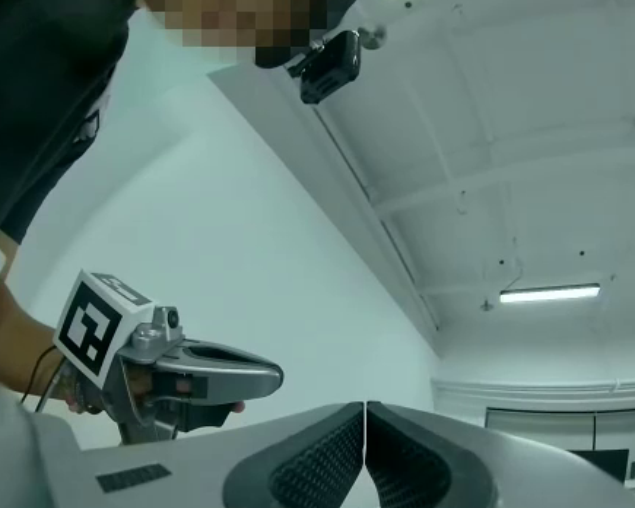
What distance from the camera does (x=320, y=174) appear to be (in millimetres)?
2306

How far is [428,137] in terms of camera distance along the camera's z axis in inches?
75.09

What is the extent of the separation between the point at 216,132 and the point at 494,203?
2564mm

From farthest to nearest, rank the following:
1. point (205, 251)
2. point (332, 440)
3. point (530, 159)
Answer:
point (530, 159), point (205, 251), point (332, 440)

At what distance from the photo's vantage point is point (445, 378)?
2732 millimetres

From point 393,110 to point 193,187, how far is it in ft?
6.06

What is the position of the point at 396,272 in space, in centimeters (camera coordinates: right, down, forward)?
(108.2, 23.5, 290.8)

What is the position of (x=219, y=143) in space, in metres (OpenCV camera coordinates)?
(-0.619, -0.689, 1.344)

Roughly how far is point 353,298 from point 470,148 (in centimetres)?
183.1

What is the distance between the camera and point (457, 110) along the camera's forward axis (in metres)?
1.60

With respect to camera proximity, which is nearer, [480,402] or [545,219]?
[545,219]

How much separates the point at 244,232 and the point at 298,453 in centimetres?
133.3

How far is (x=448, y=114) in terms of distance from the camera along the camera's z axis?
1.67m

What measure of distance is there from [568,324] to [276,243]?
161.72 inches

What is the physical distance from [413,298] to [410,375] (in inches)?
49.01

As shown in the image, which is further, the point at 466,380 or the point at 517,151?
the point at 466,380

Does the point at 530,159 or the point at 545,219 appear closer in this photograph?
the point at 530,159

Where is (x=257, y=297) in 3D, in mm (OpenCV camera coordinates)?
(-343, 235, 1246)

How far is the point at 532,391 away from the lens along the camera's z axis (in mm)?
1686

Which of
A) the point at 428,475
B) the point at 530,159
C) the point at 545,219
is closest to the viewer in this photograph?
the point at 428,475

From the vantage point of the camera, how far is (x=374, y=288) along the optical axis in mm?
2175

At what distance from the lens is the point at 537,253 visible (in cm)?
187.8

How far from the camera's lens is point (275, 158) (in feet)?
5.54
